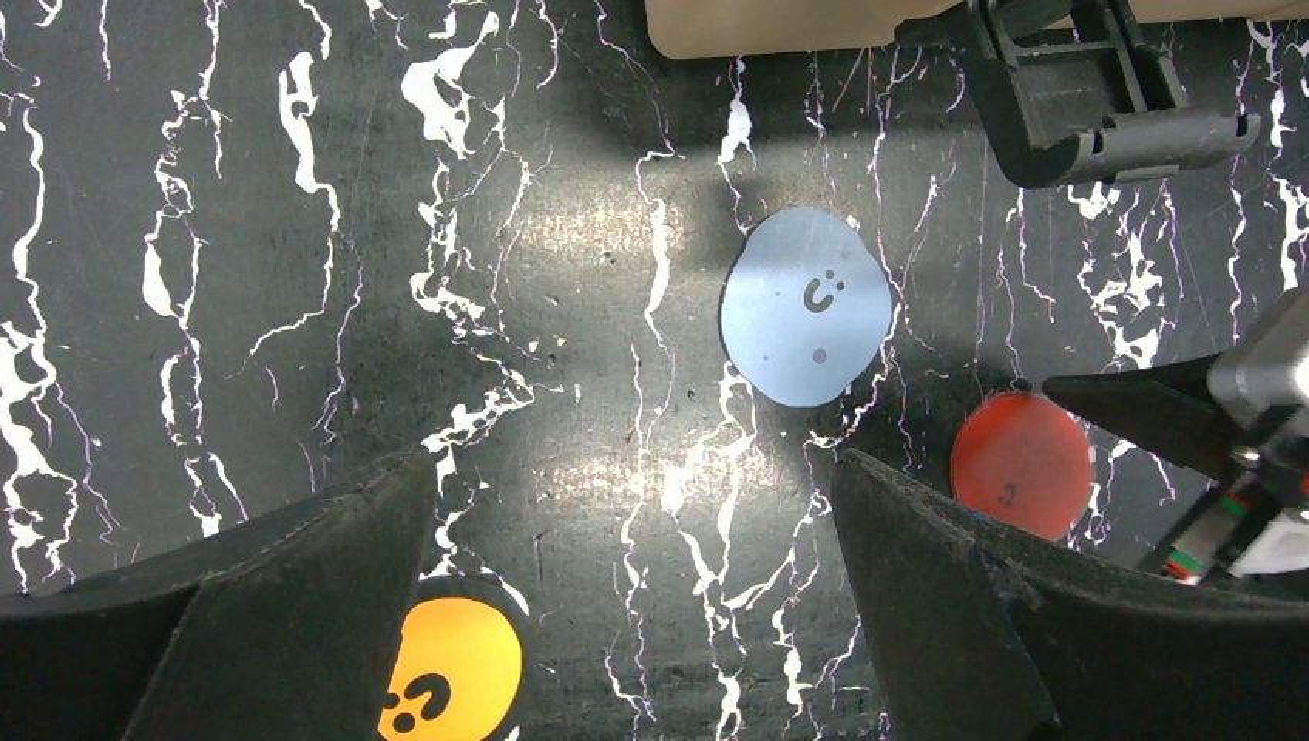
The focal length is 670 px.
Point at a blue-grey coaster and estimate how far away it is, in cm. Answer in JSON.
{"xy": [806, 294], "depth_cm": 30.5}
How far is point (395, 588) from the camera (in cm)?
12.5
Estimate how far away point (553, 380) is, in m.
0.29
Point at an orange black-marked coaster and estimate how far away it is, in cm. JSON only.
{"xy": [460, 663], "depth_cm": 29.3}
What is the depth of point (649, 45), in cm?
28.0
